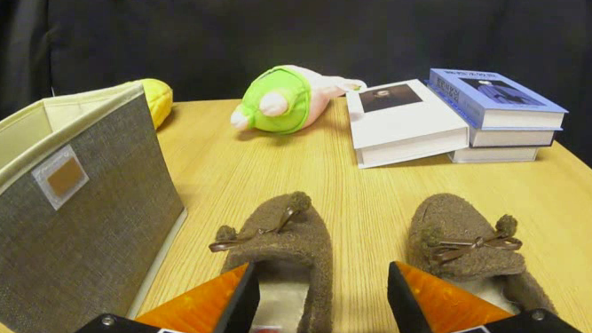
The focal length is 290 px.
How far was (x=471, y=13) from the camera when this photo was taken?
1.814 feet

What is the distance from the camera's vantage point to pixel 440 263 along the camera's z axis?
6.23 inches

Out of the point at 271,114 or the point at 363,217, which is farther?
the point at 271,114

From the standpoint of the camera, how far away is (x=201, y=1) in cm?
62.0

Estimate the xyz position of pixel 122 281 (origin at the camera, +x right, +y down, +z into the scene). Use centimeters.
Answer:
(-14.0, 10.7, 18.4)

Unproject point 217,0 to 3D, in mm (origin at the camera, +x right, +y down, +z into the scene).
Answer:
(-217, -484, 617)

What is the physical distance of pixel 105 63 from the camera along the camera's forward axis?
75.1 cm

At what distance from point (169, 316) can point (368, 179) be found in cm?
30.7

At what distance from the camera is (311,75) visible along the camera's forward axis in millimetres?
442

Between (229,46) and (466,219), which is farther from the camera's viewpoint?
(229,46)

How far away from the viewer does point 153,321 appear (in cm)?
8.5

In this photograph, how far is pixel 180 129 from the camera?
54.2 centimetres

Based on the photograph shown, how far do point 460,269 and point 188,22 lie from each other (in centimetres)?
82.5

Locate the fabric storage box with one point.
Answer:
[49, 225]

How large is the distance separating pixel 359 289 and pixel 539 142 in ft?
1.203

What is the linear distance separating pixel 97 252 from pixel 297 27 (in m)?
0.683

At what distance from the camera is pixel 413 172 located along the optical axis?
0.364 metres
